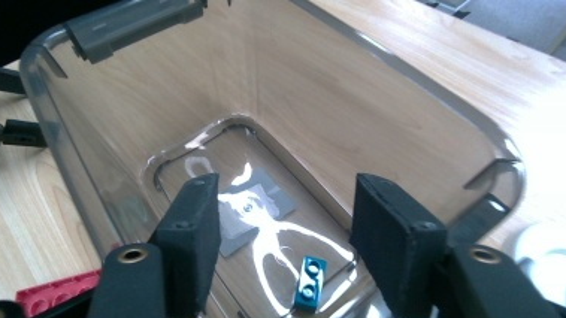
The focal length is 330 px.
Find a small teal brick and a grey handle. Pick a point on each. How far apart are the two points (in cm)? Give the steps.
Small teal brick: pixel (311, 282), depth ~ 22.7 cm
Grey handle: pixel (130, 23), depth ~ 22.1 cm
Difference in the image plane ~ 21.9 cm
Depth difference = 22.7 - 22.1 = 0.6 cm
Straight-line distance = sqrt(difference in the image plane**2 + depth difference**2) = sqrt(21.9**2 + 0.6**2) = 21.9 cm
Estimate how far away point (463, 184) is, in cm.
15.0
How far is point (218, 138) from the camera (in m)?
0.310
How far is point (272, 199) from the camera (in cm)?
27.0
